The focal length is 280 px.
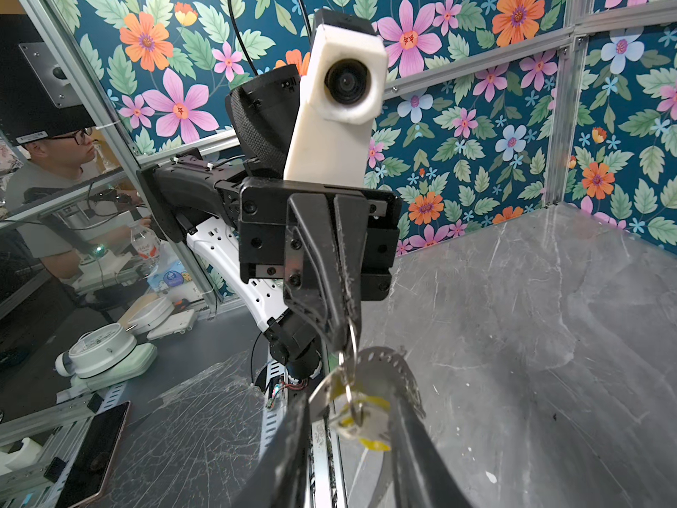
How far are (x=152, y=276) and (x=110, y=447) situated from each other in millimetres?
392

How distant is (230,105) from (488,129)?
0.709 metres

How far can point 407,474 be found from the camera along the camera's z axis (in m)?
0.063

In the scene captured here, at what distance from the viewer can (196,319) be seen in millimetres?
785

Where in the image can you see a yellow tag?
(364,424)

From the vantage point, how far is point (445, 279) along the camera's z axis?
2.172 ft

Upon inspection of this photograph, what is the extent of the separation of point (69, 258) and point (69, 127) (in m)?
0.651

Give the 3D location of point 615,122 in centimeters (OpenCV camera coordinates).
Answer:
(61.9, -27.5, 60.7)

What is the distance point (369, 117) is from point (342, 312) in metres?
0.089

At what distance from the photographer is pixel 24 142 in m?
0.617

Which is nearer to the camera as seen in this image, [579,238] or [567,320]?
[567,320]

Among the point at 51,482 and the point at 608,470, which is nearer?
the point at 608,470

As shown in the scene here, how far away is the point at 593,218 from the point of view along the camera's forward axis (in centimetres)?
69.1

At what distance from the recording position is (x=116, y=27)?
0.531 metres

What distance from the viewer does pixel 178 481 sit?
18.44 inches

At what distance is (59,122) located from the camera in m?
0.644

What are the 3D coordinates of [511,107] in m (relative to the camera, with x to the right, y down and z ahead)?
(0.440, -0.350, 0.701)
